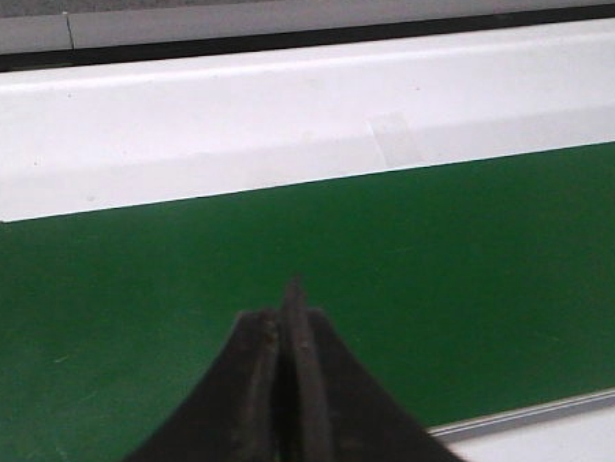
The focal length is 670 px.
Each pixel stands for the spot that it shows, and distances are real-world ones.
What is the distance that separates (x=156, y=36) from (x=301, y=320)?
0.432 metres

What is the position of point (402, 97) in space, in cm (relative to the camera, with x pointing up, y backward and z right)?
(10.5, -52.8, 7.5)

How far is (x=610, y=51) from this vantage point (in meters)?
0.593

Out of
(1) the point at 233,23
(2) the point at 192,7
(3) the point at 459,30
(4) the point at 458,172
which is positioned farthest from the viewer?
(3) the point at 459,30

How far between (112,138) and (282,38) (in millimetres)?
165

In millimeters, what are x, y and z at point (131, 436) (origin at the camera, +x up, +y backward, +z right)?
(-95, -311, -81)

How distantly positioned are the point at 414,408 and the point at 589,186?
19.1cm

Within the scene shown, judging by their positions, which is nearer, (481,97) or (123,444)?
(123,444)

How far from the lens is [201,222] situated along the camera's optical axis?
0.370 meters

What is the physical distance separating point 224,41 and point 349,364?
0.467 m

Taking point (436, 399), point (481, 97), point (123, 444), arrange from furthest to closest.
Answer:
point (481, 97)
point (436, 399)
point (123, 444)

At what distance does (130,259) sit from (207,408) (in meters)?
0.284

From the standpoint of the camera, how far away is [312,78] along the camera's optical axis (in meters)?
0.522

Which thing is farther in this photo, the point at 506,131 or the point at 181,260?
the point at 506,131

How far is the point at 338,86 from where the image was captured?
1.713 feet

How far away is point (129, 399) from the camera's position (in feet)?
1.048

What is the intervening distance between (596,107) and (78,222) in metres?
0.421

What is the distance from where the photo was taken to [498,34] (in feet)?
1.905

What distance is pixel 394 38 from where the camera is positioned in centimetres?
56.0

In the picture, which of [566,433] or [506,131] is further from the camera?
[506,131]

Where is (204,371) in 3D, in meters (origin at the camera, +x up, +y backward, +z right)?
(-0.070, -0.335, -0.051)

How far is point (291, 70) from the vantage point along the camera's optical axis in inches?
20.59

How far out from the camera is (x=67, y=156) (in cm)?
44.9
